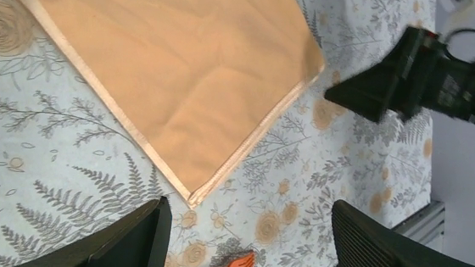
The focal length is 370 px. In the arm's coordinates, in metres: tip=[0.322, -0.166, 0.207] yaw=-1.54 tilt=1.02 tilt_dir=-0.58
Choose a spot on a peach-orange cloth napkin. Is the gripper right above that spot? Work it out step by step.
Peach-orange cloth napkin: at (176, 25)
Where the gripper would land: (84, 161)
Offset right in the picture ≈ 0.083 m
Offset up in the picture ≈ 0.120 m
Picture right, in the arm's axes = (cos(yaw), sin(yaw)) = (cos(-1.54), sin(-1.54)) = (0.031, -1.000)
Picture up, in the arm's axes = (-sin(yaw), cos(yaw)) = (1.000, 0.031)
Move = offset right × picture right + offset up × picture up = 0.083 × (0.031, -1.000) + 0.120 × (1.000, 0.031) = (0.123, -0.079) m
Target = tip + move = (0.322, -0.166) + (0.123, -0.079) = (0.445, -0.245) m
Length of the move = √(0.123² + (-0.079)²) = 0.146 m
Lined up (within 0.02 m)? 0.146 ≥ 0.02, so no
